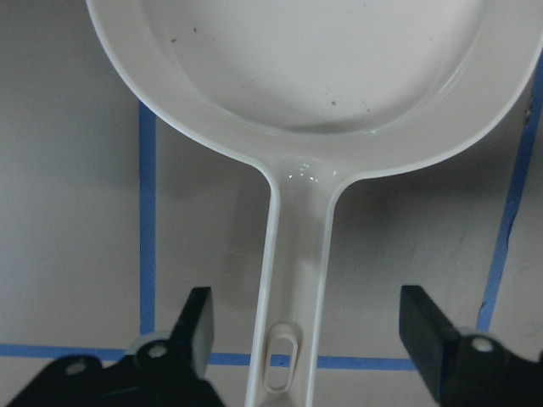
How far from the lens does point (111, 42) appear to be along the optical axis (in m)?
0.188

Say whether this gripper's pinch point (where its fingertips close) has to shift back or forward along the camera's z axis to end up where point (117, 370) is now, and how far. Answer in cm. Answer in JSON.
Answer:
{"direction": "back", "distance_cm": 5.9}

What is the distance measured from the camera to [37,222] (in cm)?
24.4

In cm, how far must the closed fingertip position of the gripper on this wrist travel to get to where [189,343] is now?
5.6

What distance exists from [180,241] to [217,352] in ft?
0.277

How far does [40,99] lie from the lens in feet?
0.745

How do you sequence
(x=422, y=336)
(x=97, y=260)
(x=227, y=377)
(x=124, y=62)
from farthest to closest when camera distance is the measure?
(x=227, y=377) > (x=97, y=260) > (x=124, y=62) > (x=422, y=336)

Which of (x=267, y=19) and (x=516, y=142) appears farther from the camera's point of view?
(x=516, y=142)

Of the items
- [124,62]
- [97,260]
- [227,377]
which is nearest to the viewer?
[124,62]

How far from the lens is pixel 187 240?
0.254 meters

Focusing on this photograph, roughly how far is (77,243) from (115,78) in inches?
4.13

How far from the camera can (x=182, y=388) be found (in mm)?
82

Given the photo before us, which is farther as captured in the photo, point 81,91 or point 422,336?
point 81,91

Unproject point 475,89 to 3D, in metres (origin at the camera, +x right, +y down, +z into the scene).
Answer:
(0.110, -0.063, 0.220)

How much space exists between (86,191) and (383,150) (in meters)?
0.178

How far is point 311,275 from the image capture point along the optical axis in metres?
0.193

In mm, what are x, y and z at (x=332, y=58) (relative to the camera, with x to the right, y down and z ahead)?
(31, -83, 230)

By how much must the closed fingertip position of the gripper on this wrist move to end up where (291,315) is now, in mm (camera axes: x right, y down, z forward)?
(-5, 16, 34)

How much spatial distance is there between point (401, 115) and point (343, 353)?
16.8 cm

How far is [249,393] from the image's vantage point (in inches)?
7.37

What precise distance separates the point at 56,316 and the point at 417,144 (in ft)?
0.818

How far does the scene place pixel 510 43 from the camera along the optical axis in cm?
21.3

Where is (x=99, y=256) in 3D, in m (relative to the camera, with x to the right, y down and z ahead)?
(-0.114, 0.034, 0.252)

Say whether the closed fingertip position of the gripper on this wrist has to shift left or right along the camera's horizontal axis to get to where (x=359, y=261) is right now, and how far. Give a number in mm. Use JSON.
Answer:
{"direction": "right", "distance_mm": 43}

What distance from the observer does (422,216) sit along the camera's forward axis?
0.262 meters

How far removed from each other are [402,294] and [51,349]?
0.239 m

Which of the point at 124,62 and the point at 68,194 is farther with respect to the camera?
the point at 68,194
